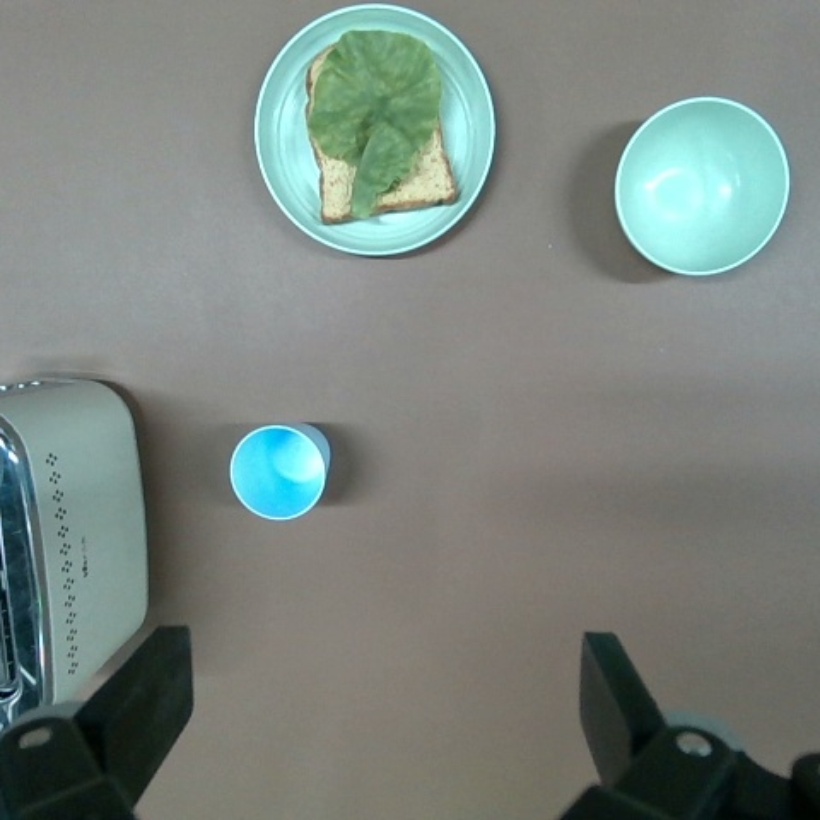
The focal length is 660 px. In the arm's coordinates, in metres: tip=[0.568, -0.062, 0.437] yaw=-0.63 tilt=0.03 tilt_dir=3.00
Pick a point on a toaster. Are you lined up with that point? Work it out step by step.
Toaster: at (11, 486)
Where the gripper would land: (432, 435)
Error right in the picture: about -0.274 m
Error up in the picture: about -0.007 m
Picture right, in the arm's axes = (cos(yaw), sin(yaw)) = (cos(-0.63), sin(-0.63)) = (0.808, -0.589)
Picture up, in the arm's axes = (-sin(yaw), cos(yaw)) = (0.589, 0.808)
Move = error right * picture right + error up * picture up = -0.274 * (0.808, -0.589) + (-0.007) * (0.589, 0.808) = (-0.226, 0.156) m
New position = tip + move = (0.568, -0.062) + (-0.226, 0.156) = (0.342, 0.094) m
Distance to move = sqrt((-0.226)^2 + 0.156^2) = 0.275 m
Lined up (within 0.02 m)? 0.275 >= 0.02, so no
